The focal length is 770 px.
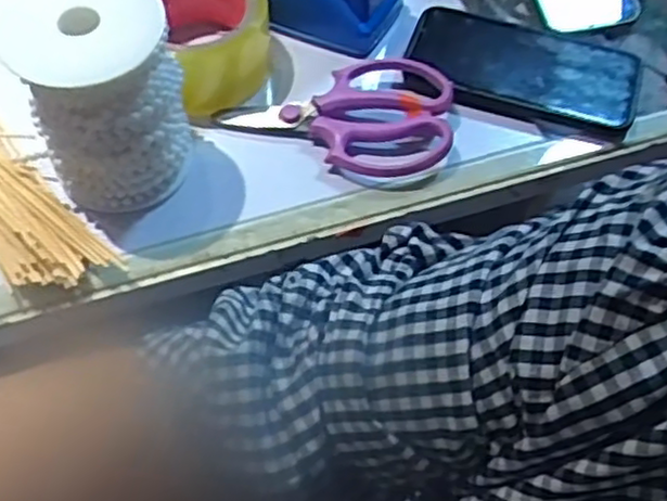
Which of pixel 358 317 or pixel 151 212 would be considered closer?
pixel 358 317

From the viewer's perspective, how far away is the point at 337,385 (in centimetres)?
26.9

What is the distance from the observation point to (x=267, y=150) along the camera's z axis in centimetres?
52.3

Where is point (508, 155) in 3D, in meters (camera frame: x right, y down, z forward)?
(0.118, -0.064, 0.522)

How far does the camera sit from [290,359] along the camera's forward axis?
28.0 cm

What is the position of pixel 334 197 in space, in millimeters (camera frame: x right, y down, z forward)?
(1, -34, 501)

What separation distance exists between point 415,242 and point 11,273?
26.0 centimetres

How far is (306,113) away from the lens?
526 millimetres

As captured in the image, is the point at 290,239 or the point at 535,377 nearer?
the point at 535,377

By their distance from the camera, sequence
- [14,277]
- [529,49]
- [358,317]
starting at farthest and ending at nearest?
[529,49] → [14,277] → [358,317]

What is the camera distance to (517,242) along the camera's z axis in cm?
27.9

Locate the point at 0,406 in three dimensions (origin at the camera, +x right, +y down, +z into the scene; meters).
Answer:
(-0.126, 0.059, 0.287)

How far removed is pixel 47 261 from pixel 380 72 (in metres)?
0.259

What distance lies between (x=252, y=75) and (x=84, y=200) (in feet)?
0.486

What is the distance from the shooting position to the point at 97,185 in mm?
469

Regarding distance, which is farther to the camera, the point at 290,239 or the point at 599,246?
the point at 290,239

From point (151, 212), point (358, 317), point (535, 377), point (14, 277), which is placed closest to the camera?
point (535, 377)

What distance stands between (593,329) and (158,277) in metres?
0.306

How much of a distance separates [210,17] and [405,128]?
18.1 cm

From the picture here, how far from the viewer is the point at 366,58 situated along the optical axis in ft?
1.866

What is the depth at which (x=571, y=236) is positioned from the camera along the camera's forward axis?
0.261 meters

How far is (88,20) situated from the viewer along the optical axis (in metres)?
0.412

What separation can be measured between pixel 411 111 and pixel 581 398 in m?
0.325
